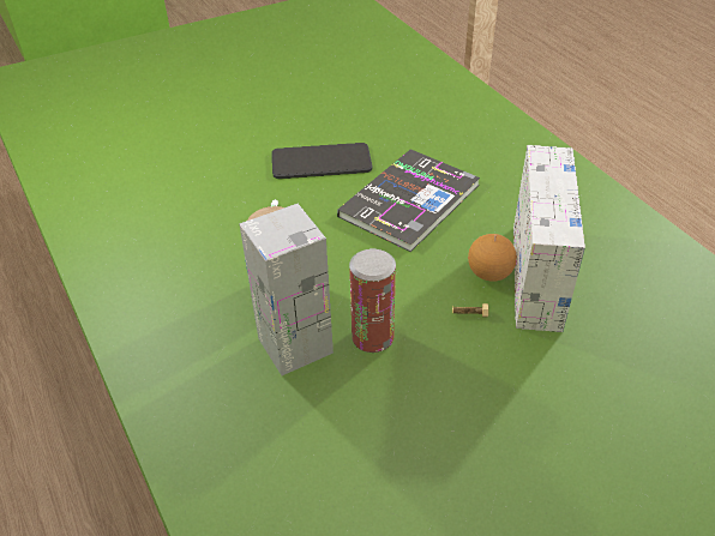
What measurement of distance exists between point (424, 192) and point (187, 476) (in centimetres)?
55.0

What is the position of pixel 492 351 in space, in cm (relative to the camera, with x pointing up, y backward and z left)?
(-10.5, -92.9, -16.9)

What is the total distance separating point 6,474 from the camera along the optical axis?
153.2cm

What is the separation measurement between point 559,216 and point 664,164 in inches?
61.24

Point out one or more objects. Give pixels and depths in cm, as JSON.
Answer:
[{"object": "phone", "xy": [320, 161], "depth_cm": 121.3}, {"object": "box", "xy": [547, 239], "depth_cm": 85.9}, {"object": "book", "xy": [408, 199], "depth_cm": 112.8}, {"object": "can", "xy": [372, 300], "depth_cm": 86.2}]

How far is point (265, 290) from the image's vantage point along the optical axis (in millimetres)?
823

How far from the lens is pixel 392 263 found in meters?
0.856

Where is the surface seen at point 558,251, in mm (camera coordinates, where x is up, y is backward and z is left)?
(20, -856, -233)

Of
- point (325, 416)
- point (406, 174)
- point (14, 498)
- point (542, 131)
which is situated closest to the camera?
point (325, 416)

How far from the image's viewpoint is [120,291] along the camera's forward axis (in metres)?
1.018

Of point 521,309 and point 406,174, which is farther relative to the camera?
point 406,174

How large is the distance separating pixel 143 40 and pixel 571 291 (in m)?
1.058

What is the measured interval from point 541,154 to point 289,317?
404 millimetres

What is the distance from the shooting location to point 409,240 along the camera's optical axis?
106.1 cm

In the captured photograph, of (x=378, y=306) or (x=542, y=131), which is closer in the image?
(x=378, y=306)

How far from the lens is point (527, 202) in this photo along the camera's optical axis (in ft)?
3.092

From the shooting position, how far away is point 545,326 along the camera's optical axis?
0.946 meters

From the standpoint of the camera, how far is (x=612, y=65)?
2.700 meters
